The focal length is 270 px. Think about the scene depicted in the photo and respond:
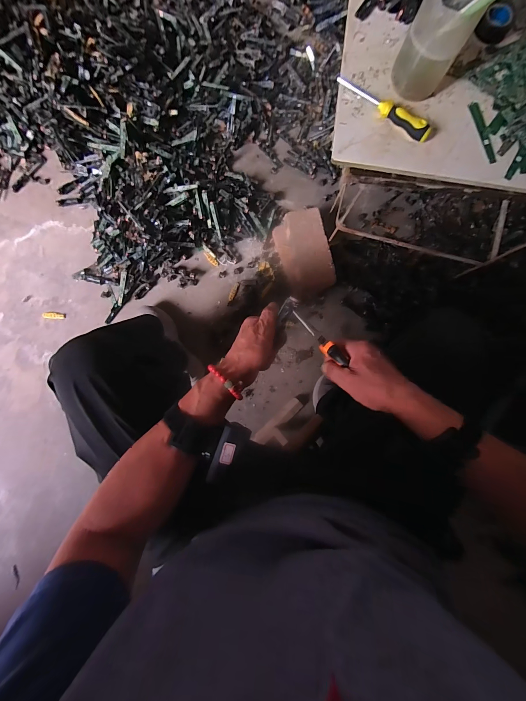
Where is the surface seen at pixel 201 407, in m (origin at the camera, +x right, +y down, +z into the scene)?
(-0.069, 0.064, 0.303)

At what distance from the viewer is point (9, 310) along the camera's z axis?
74.2cm

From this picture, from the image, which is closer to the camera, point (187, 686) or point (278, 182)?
point (187, 686)

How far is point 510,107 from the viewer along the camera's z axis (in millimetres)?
397

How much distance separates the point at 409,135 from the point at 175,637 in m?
0.628

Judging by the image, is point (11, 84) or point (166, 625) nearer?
point (166, 625)

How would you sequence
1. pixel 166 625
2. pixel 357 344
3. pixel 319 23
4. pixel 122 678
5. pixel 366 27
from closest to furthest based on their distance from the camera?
pixel 122 678 < pixel 166 625 < pixel 357 344 < pixel 366 27 < pixel 319 23

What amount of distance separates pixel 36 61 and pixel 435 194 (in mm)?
1135

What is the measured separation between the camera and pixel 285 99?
0.823 metres

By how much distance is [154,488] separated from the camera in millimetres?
274

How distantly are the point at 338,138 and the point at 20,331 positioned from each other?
35.25 inches

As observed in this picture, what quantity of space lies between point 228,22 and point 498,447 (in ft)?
4.612

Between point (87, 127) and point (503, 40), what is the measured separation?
90.0 cm

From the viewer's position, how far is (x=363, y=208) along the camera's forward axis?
0.843 meters

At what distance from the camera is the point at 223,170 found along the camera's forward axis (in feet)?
2.663

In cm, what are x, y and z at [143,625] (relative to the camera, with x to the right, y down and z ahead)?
(-8.9, 20.6, 20.2)

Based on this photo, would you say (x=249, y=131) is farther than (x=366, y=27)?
Yes

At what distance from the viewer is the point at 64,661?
0.572 ft

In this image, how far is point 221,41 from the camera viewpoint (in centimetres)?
80.5

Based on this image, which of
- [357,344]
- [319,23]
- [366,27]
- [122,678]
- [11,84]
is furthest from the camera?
[319,23]

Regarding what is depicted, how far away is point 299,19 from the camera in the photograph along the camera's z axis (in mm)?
840

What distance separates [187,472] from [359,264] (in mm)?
759

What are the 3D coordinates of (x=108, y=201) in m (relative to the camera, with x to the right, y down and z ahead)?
(-0.437, -0.421, 0.762)
